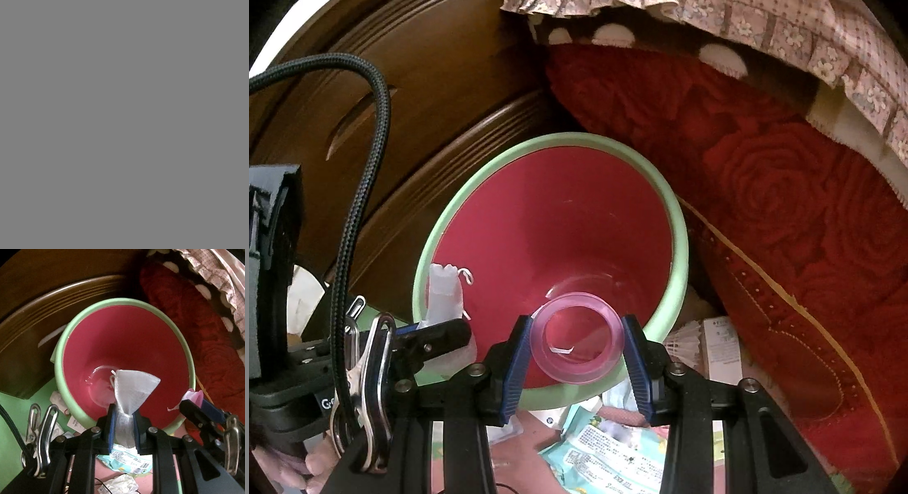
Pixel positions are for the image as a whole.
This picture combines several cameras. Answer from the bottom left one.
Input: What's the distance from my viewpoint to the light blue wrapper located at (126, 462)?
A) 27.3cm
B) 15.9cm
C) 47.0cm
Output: A) 27.3cm
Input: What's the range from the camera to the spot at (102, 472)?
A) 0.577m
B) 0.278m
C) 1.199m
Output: B) 0.278m
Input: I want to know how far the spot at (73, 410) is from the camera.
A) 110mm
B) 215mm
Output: A) 110mm
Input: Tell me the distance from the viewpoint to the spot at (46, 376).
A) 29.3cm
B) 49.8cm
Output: A) 29.3cm
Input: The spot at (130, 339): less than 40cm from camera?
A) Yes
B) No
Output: A) Yes
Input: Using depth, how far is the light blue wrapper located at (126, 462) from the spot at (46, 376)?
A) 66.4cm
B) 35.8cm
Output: B) 35.8cm
